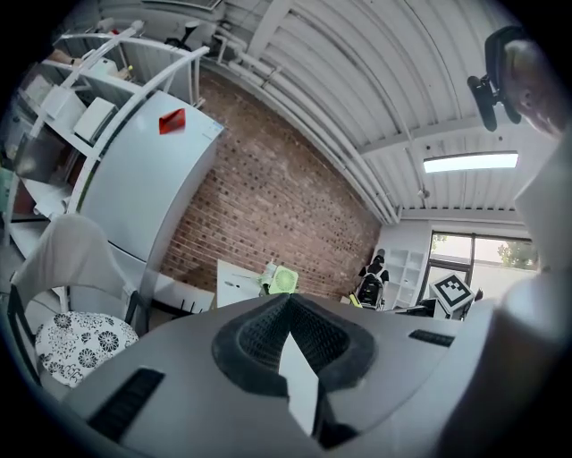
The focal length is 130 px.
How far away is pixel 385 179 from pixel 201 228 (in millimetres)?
2930

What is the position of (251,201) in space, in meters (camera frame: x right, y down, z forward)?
(-0.384, -0.277, 1.365)

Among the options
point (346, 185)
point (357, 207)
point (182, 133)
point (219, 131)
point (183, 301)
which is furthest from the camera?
point (357, 207)

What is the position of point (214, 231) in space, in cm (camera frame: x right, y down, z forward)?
(-70.4, 2.7, 120.1)

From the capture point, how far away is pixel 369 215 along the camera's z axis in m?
2.594

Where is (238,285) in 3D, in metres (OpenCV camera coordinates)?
(-0.301, 0.344, 0.748)

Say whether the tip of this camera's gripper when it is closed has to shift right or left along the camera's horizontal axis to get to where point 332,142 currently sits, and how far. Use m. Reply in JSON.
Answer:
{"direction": "right", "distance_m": 0.567}

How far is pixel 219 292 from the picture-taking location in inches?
22.07

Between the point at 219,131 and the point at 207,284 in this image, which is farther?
the point at 207,284

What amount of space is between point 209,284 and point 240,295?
0.800 m

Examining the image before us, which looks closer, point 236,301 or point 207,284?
point 236,301

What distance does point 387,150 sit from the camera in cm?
140.9

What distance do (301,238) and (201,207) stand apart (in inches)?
46.83

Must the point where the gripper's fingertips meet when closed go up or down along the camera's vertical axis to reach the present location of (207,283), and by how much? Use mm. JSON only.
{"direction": "down", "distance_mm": 493}

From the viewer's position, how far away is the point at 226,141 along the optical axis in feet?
3.846

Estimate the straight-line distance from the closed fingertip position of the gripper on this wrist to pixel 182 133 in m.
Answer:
0.890

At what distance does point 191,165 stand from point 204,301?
48.64 inches

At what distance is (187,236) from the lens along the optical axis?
42.22 inches

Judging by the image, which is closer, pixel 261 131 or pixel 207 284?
pixel 207 284

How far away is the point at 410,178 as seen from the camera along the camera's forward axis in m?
1.792

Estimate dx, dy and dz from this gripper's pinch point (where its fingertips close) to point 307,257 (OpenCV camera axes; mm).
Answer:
(240, 336, 1683)

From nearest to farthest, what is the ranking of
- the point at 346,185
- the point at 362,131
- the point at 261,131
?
1. the point at 261,131
2. the point at 362,131
3. the point at 346,185

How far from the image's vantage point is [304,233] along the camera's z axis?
1741 mm

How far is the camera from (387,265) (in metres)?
2.312

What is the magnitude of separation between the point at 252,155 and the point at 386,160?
2.026 m

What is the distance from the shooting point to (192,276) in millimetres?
1105

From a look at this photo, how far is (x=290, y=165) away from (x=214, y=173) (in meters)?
0.877
